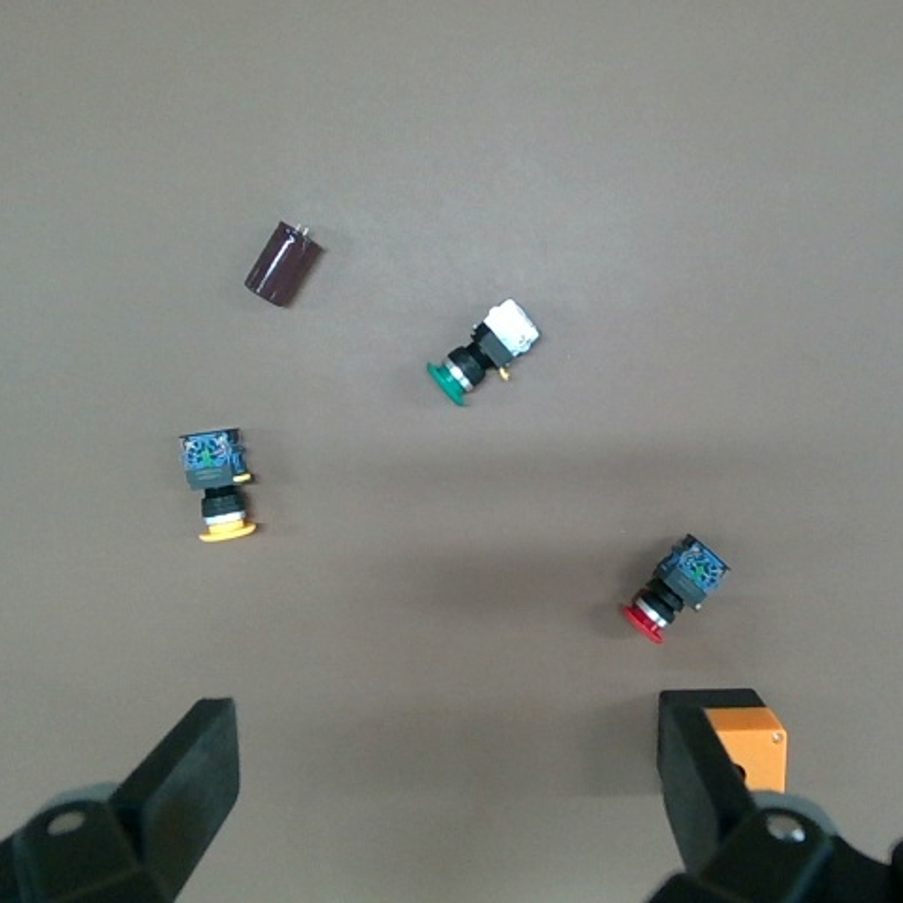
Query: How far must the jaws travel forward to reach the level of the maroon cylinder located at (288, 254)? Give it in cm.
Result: 34.8
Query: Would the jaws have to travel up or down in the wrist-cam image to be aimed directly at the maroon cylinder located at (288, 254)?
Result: up
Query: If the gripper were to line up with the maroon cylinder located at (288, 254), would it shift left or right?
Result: left
